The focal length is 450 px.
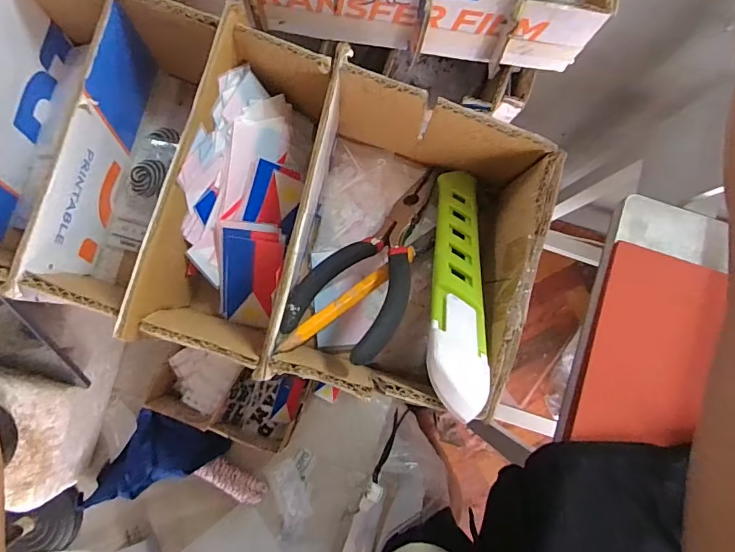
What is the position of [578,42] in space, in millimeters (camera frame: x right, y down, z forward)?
(172, -191, 362)

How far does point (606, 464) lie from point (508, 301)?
34.8 cm

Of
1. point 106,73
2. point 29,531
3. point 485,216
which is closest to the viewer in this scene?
point 106,73

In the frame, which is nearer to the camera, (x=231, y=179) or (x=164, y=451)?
(x=231, y=179)

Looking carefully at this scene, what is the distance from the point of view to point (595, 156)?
0.930 m

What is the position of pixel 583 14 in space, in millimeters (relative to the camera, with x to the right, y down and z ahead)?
(163, -197, 333)

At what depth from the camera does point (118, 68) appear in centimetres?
24.6

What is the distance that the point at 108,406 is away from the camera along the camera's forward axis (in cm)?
58.1

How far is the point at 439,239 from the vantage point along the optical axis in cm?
25.8

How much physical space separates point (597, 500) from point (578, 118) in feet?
2.494

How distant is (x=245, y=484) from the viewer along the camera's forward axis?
562mm

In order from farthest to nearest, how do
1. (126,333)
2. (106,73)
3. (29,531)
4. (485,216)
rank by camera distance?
1. (29,531)
2. (485,216)
3. (106,73)
4. (126,333)

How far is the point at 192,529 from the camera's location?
604 mm

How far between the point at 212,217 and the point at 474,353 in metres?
0.158

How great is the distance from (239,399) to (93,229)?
360 millimetres

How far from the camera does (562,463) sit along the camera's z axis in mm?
480

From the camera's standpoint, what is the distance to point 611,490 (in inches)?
17.73

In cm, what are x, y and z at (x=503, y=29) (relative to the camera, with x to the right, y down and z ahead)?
(10.8, -19.6, 35.3)

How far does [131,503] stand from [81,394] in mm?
178

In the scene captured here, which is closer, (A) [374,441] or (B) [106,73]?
(B) [106,73]

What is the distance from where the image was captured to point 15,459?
46.5 cm

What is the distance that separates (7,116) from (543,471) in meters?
0.565

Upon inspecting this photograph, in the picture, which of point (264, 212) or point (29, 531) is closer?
point (264, 212)
